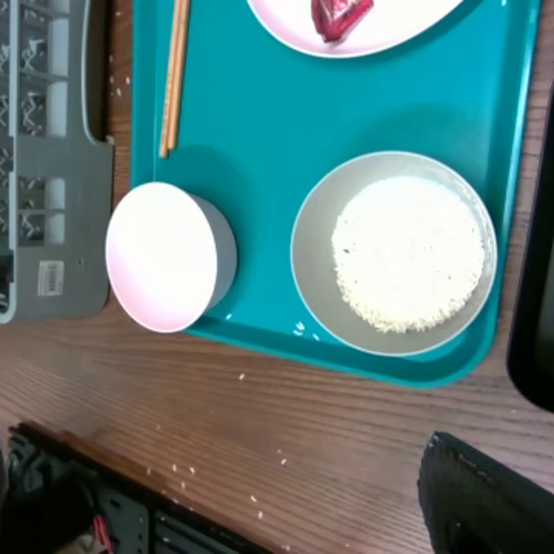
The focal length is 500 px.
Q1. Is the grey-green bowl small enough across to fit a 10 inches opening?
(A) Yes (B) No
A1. A

